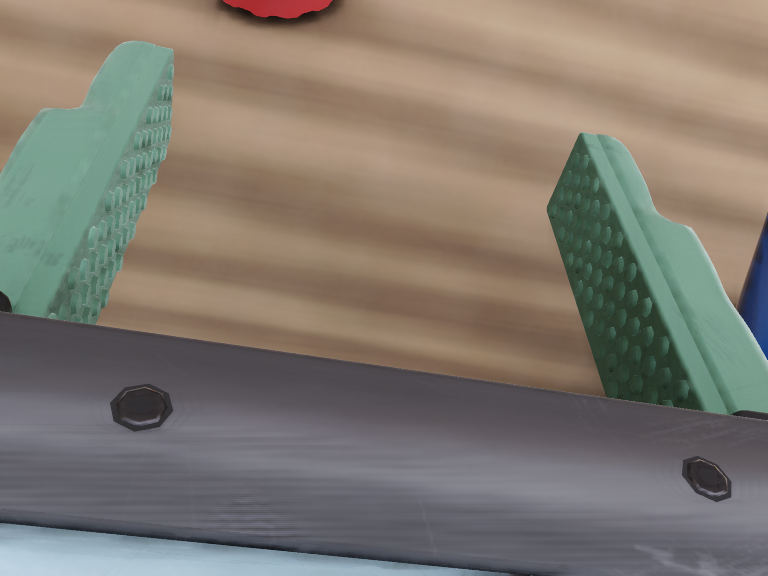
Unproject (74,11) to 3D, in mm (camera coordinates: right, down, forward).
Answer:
(-152, -136, 361)

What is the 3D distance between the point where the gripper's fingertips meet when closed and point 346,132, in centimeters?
25.4

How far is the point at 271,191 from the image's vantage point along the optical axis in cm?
41.1

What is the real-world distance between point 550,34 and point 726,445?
345 mm

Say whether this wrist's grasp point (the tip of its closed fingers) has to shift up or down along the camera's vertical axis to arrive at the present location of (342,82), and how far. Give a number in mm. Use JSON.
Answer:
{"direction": "up", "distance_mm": 77}

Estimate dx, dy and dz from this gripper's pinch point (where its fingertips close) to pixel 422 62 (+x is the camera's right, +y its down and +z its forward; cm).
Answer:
(2.2, -8.6, 23.3)

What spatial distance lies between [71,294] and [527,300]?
0.384 m

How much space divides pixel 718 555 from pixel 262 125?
36.2 cm

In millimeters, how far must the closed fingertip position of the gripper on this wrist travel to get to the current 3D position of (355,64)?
247

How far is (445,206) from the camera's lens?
16.59 inches

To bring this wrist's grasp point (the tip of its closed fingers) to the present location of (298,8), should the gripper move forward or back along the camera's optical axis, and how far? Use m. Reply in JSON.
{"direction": "forward", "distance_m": 0.206}

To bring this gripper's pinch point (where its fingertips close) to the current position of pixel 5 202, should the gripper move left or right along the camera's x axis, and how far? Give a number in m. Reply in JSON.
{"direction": "left", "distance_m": 0.046}

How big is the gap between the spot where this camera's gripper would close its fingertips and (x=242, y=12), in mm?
251

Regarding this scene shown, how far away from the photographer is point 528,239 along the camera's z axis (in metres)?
0.434

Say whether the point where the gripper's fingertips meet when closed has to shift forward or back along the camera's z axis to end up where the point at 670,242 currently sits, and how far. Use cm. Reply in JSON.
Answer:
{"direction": "back", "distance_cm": 2.8}

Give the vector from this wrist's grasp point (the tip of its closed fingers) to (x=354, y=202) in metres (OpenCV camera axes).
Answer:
(-0.015, -0.017, 0.268)

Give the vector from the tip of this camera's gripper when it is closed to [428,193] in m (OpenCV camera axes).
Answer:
(0.027, -0.022, 0.268)

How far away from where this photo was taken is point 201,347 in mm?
66

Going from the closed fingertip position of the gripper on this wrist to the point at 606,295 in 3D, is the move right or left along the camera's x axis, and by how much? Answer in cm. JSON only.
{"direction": "right", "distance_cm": 4.0}

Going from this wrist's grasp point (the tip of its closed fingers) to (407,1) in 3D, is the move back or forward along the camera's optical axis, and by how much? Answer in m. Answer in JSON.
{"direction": "forward", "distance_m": 0.218}
